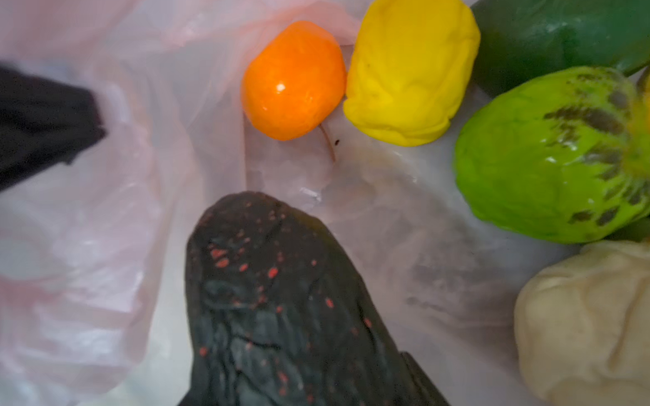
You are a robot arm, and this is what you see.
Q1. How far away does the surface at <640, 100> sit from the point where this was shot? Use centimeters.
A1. approx. 11.1 centimeters

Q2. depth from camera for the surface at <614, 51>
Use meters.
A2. approx. 0.125 meters

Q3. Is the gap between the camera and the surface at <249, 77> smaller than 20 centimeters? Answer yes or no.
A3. yes

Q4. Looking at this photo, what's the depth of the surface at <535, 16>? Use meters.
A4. approx. 0.129 meters

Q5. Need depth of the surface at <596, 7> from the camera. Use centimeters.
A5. approx. 12.2 centimeters

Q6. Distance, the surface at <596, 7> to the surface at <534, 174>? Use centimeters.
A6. approx. 7.4 centimeters

